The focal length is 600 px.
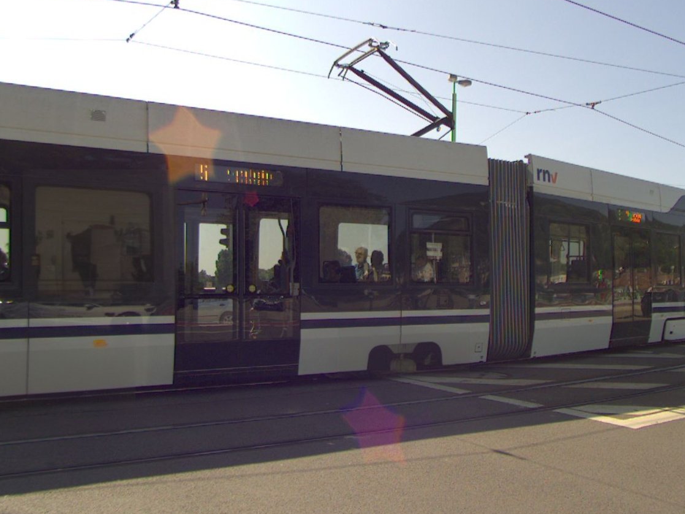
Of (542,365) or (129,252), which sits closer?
(129,252)

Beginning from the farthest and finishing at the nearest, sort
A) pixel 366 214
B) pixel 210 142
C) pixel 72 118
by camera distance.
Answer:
pixel 366 214, pixel 210 142, pixel 72 118

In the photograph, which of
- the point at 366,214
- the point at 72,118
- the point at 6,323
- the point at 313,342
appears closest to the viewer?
the point at 6,323

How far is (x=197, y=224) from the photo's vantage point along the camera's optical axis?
766 centimetres

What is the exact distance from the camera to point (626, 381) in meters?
8.79

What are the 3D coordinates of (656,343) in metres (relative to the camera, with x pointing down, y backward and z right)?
(1.78, -13.39, 6.72)

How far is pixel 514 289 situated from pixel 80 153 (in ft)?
23.9

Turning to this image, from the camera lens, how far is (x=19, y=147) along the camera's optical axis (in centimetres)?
658

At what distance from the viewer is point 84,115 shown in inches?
275

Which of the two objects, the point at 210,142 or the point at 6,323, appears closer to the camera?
the point at 6,323

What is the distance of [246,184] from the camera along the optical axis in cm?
800

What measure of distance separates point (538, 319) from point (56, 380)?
26.5 ft

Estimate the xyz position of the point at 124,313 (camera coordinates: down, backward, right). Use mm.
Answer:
(663, -7165, -2652)

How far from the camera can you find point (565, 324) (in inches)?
449

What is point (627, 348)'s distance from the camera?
12430 mm

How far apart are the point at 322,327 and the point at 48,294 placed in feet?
11.8

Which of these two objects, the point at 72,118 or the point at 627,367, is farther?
the point at 627,367

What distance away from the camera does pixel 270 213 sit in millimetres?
8157

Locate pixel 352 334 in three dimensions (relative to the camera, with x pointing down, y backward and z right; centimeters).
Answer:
(108, -874, 14)

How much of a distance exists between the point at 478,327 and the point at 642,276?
5.99 meters

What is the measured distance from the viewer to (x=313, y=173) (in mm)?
8498

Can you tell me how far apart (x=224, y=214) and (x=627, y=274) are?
31.8 ft

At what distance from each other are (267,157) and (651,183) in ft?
31.9
